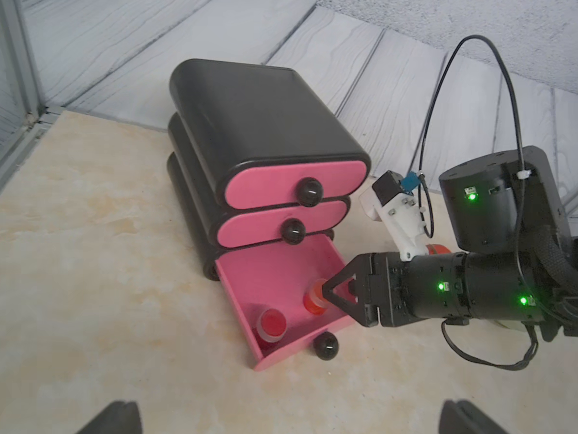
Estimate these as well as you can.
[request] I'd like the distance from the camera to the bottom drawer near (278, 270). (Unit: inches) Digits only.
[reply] 17.0
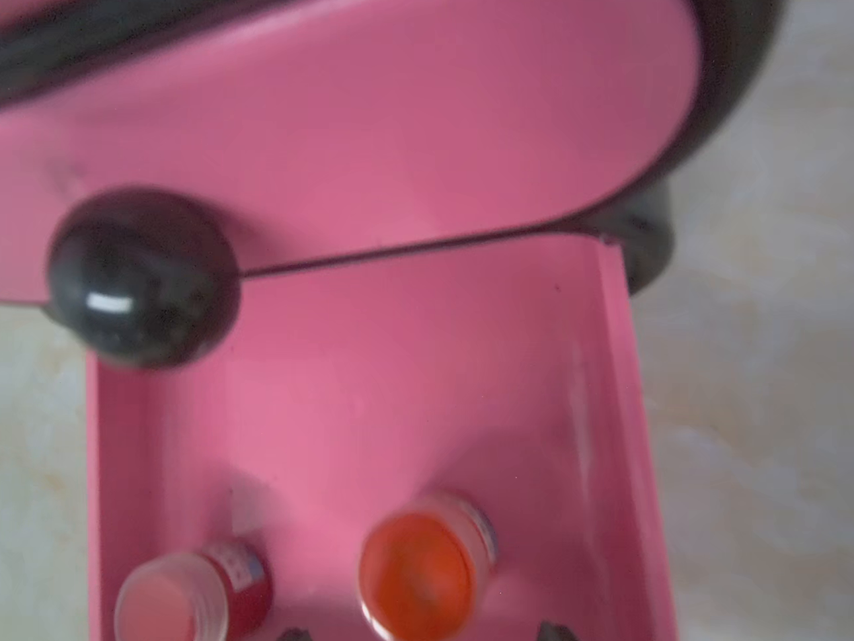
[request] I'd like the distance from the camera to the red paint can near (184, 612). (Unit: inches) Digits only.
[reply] 5.0
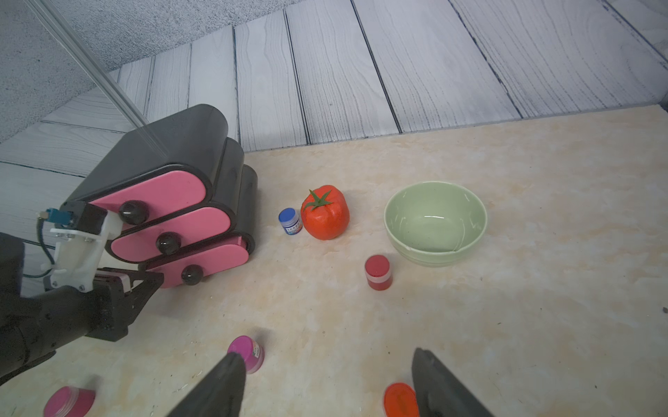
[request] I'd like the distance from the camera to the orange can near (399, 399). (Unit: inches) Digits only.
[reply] 8.0
